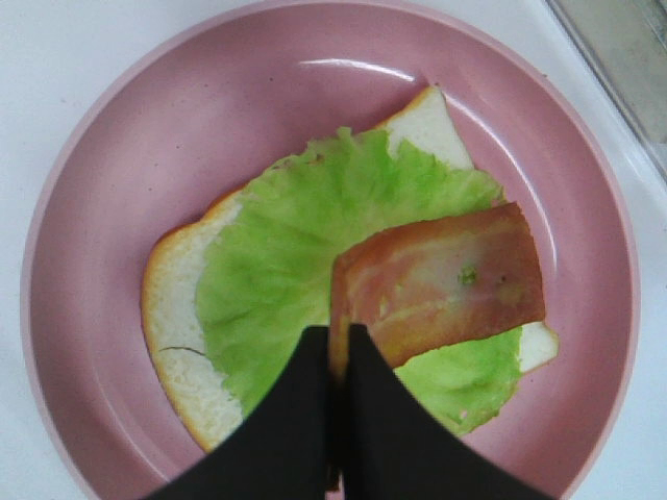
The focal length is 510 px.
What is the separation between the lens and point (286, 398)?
8.5 centimetres

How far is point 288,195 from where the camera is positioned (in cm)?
17.4

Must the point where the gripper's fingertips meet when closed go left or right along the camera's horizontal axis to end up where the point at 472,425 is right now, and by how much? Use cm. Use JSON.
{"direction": "right", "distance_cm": 5.0}

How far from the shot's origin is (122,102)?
6.76 inches

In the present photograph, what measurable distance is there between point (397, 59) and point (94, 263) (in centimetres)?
13.3

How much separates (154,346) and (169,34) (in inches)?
4.59

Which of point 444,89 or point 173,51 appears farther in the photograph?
point 444,89

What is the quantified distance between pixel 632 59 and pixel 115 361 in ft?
0.714

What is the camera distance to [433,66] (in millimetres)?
191

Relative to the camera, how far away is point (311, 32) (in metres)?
0.180

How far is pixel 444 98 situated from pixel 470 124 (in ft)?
0.055

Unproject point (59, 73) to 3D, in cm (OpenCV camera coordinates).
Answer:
(-10.2, -5.8, 19.5)

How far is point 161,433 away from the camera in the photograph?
18.8 centimetres

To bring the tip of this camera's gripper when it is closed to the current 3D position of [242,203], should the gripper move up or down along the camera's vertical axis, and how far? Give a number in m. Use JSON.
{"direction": "up", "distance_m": 0.040}

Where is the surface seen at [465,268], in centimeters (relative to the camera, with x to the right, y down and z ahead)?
(4.1, 1.3, 15.9)

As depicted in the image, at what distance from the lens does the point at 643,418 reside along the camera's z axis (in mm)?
219

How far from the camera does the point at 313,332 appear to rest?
0.112m

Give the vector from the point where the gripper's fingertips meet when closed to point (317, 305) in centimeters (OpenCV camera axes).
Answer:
(-0.5, -0.5, 5.4)

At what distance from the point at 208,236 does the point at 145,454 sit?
8.1cm

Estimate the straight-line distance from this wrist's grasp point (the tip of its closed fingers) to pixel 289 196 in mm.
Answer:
69

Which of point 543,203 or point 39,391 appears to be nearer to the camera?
point 39,391

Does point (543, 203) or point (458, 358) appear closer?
point (458, 358)

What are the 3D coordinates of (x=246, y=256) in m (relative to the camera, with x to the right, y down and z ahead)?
(-0.029, 0.010, 0.173)

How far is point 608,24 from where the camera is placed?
0.621 feet

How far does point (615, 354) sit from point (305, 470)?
0.164 metres
